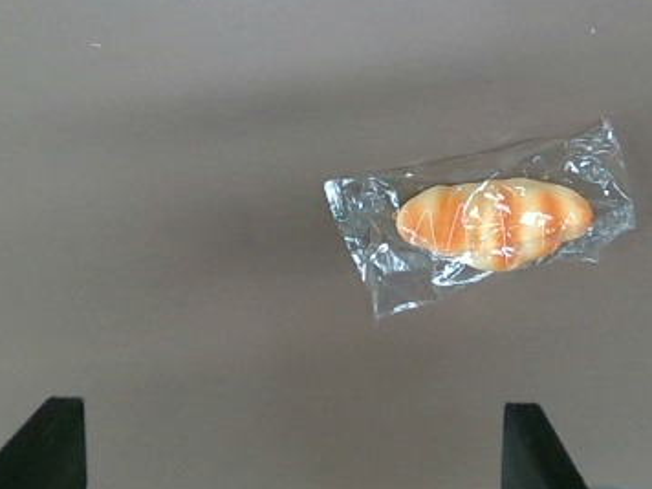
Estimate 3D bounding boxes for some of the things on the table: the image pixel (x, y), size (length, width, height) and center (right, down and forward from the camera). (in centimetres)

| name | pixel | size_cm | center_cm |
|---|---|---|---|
| plastic wrapped bread | [416, 235] | [20.5, 10.2, 3.9] | [11.2, -1.3, 49.0] |

